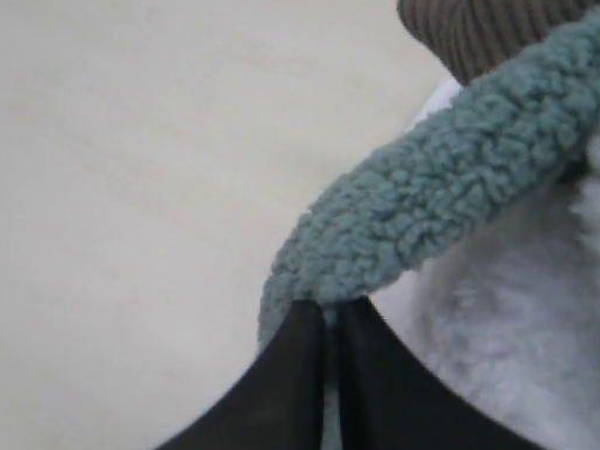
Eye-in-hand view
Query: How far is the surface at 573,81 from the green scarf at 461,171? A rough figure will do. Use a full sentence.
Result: The distance of the surface at 573,81 from the green scarf at 461,171 is about 0.03 metres.
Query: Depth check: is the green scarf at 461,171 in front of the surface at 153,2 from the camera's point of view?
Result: yes
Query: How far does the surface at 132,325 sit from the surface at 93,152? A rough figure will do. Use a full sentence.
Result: The Euclidean distance from the surface at 93,152 to the surface at 132,325 measures 0.10 metres.
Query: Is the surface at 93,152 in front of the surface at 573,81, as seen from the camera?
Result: no
